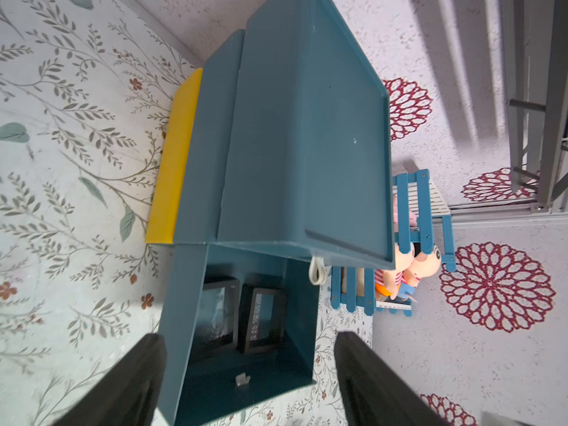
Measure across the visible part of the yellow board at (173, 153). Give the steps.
Physical span ~ 19.3 cm
Edges: (159, 243), (186, 79)
Apparent span = sqrt((186 - 159)**2 + (243 - 79)**2) = 166 px
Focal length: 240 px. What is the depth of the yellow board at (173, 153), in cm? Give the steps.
Distance from the camera = focal length * physical span / apparent span = 240 * 19.3 / 166 = 27.9 cm
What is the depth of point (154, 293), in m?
0.295
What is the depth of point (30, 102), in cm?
23.2
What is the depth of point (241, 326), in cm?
29.6
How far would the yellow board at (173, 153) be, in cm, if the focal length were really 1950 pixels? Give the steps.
Distance from the camera = focal length * physical span / apparent span = 1950 * 19.3 / 166 = 226.7 cm
